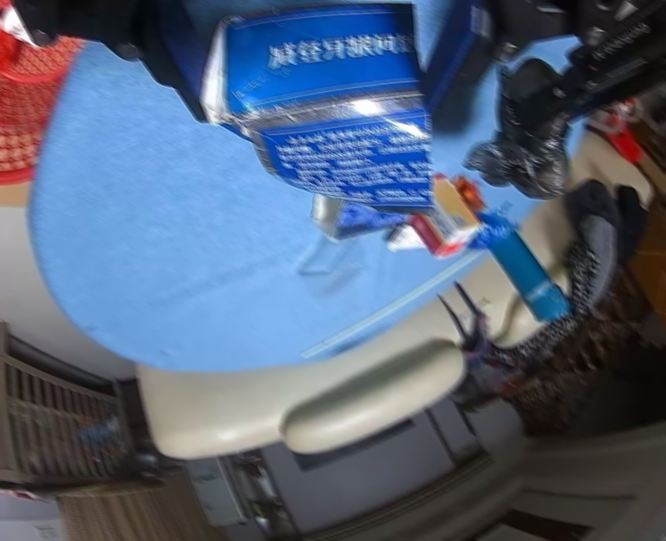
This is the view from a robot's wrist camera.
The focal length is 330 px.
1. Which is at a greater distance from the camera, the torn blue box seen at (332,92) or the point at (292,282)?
The point at (292,282)
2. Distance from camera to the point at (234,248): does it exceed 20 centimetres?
Yes
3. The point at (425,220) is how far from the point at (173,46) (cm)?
31.8 centimetres
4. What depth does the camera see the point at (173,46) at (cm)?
6.3 centimetres
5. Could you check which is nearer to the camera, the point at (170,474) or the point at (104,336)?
The point at (104,336)
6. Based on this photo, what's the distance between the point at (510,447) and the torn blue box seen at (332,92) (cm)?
549.2 centimetres
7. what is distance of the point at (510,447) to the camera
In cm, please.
398.3 centimetres
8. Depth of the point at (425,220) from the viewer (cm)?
34.8 centimetres
